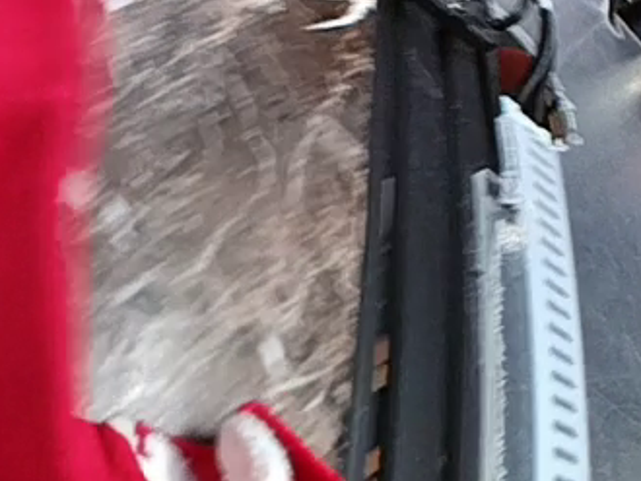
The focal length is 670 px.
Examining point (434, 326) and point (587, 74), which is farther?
point (587, 74)

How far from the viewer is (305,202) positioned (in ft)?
0.686

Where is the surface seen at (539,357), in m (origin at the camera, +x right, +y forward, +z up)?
(0.087, 0.251, -0.044)

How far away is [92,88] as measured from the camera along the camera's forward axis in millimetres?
176

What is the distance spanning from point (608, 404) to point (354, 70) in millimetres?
181

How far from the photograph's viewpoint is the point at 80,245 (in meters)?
0.153

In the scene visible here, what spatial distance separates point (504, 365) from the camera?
23.3 centimetres

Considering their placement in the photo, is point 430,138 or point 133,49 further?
point 430,138

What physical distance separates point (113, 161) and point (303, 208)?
0.206 feet

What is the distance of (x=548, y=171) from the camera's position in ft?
1.077

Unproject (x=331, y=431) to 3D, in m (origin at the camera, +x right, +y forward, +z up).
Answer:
(0.003, 0.177, -0.052)

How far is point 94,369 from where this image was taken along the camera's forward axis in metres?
0.142

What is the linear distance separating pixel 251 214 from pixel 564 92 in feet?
0.943

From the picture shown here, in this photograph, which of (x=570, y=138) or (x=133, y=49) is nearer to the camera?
(x=133, y=49)

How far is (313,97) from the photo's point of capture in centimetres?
23.6

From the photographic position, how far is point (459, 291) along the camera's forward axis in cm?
24.0

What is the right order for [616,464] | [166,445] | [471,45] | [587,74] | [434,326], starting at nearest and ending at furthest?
[166,445] → [434,326] → [616,464] → [471,45] → [587,74]

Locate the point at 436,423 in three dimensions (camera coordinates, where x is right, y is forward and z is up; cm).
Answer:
(3.8, 20.5, -5.7)

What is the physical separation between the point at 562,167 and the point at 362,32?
13.7 cm

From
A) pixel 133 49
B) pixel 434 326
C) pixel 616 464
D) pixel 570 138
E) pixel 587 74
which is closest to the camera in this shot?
pixel 133 49

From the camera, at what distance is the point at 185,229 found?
17.5cm

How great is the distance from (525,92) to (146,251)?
27.0 centimetres

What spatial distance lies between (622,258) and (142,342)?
11.39 inches
